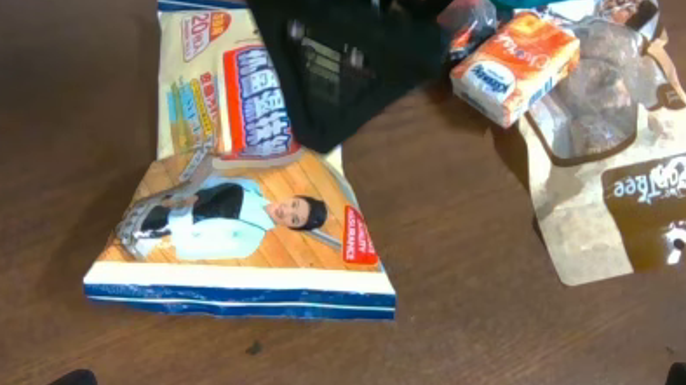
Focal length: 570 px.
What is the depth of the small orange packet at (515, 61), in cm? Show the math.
True size ≈ 5.4 cm
Edge pixels: (493, 36), (545, 95)
Size in the image = √((545 − 493)² + (95 − 36)²) = 79 px
Distance from the camera = focal length × true size ÷ size in the image = 570 × 5.4 ÷ 79 = 39.0 cm
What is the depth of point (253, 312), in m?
0.26
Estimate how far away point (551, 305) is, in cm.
32.7
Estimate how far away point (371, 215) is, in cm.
33.5
